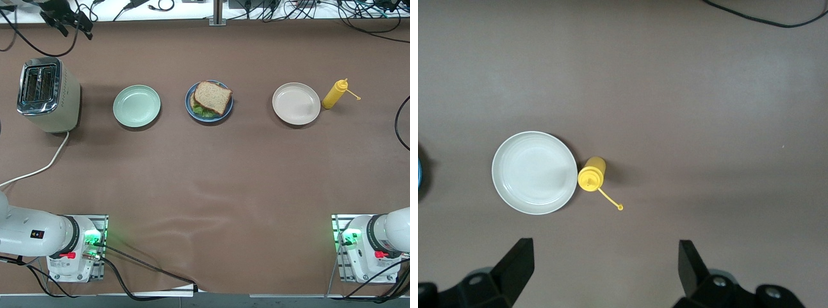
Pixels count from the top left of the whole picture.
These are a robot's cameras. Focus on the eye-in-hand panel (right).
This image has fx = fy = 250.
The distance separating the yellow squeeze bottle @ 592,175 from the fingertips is 28.9 centimeters.
